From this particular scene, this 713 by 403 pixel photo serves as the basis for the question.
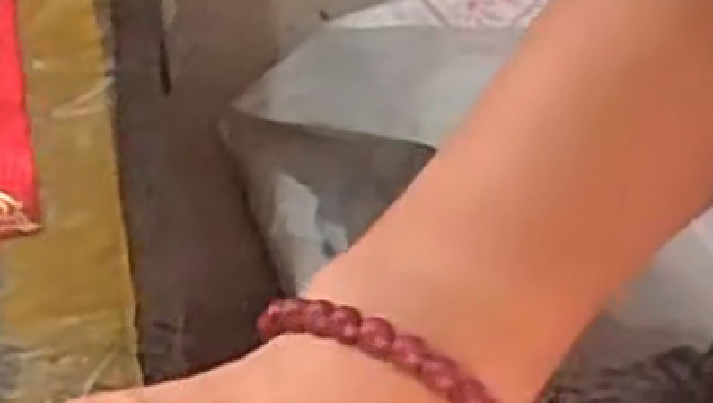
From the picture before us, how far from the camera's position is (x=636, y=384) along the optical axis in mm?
543

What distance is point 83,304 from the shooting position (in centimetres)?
38.3

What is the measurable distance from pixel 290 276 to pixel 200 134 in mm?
245

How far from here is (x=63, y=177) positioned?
0.41 metres

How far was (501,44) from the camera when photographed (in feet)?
3.01

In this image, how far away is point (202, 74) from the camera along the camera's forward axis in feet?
3.85

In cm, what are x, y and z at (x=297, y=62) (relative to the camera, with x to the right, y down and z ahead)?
(-4.7, -11.0, 104.0)

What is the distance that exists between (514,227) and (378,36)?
2.359ft

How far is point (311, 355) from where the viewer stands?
11.56 inches

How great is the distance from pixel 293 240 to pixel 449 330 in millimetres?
647

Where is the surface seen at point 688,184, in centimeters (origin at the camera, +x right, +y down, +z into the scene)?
(8.7, -0.5, 35.9)

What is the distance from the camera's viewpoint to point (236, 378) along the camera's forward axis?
29.1cm

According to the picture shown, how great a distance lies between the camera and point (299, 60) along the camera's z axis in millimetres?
1043

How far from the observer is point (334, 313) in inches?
11.52

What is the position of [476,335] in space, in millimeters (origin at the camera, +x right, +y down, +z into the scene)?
(26, 30, 294)

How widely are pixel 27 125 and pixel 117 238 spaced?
5.6 centimetres
